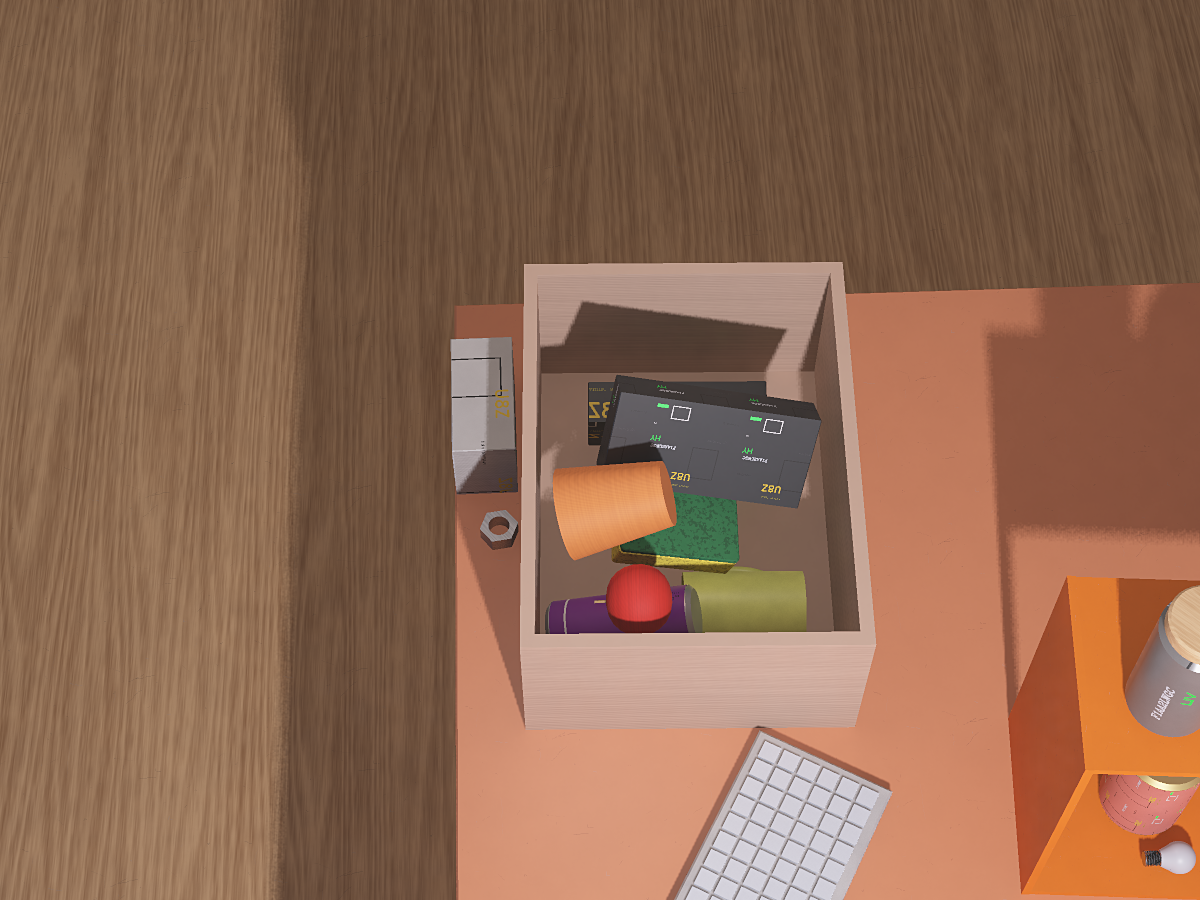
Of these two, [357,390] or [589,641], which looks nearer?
[589,641]

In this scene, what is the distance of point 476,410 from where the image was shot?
1.967 m

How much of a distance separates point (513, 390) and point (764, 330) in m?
0.255

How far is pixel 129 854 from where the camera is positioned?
2541 mm

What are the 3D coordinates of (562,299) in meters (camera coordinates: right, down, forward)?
(-0.036, -0.144, 1.975)

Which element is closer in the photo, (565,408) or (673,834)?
(673,834)

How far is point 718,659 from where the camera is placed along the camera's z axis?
5.780ft

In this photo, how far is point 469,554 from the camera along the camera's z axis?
6.490ft

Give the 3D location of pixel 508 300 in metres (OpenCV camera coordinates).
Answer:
(-0.132, -0.215, 2.978)

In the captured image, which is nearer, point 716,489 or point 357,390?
point 716,489

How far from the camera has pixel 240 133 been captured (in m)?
3.140

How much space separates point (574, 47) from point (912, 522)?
1.459m

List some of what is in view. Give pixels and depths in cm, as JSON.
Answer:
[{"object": "mug", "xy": [750, 600], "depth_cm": 186.7}, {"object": "box", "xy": [713, 439], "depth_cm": 183.8}]

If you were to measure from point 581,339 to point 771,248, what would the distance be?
104.8cm

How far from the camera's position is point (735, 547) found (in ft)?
6.133

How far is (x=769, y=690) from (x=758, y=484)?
0.186 meters

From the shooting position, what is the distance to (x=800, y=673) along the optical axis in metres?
1.787

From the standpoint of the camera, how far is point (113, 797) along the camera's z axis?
2580 mm
